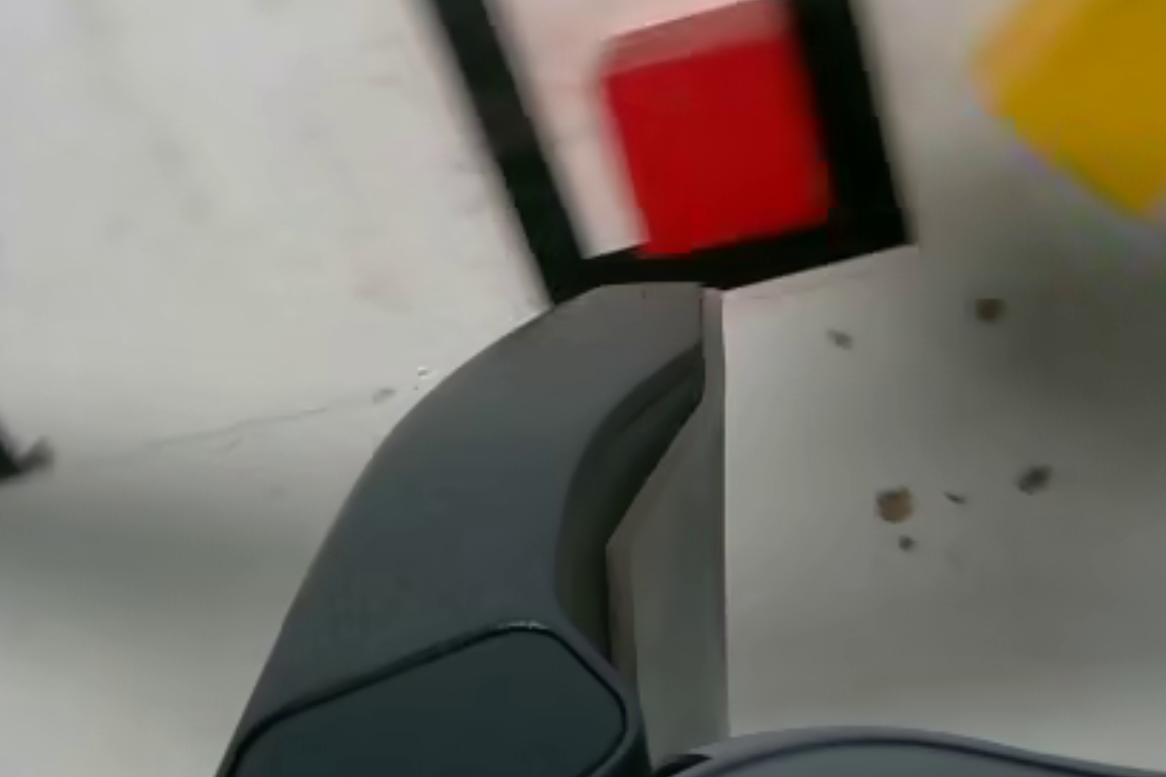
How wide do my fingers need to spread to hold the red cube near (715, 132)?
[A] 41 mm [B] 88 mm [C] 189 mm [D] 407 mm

A

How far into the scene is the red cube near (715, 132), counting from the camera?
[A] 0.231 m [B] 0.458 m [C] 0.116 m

A

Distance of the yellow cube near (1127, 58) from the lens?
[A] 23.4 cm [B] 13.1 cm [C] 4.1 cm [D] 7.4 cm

A

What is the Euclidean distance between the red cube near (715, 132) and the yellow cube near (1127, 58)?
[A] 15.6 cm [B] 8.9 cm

B

